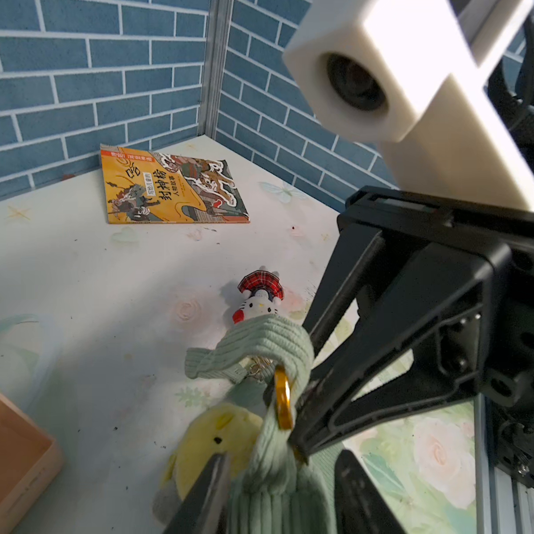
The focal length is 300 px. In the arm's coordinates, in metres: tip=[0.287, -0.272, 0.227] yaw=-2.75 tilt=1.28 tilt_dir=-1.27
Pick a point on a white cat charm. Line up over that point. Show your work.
White cat charm: pixel (256, 299)
Where the gripper would land: (279, 459)
Error right in the picture ≈ 0.019 m, ignoring height (the point only appears left of the landing spot because of the viewpoint)
Error up in the picture ≈ 0.230 m
Picture right, in the arm's axes = (cos(yaw), sin(yaw)) = (cos(-2.75), sin(-2.75)) = (-0.924, -0.382)
Picture up, in the arm's axes = (-sin(yaw), cos(yaw)) = (0.382, -0.924)
Move = error right * picture right + error up * picture up = 0.019 * (-0.924, -0.382) + 0.230 * (0.382, -0.924) = (0.070, -0.220) m
Goal = tip + move = (0.287, -0.272) + (0.070, -0.220) = (0.357, -0.492) m
Distance to move = sqrt(0.070^2 + (-0.220)^2) = 0.231 m
Lined up to begin with (within 0.02 m)? 0.231 >= 0.02, so no
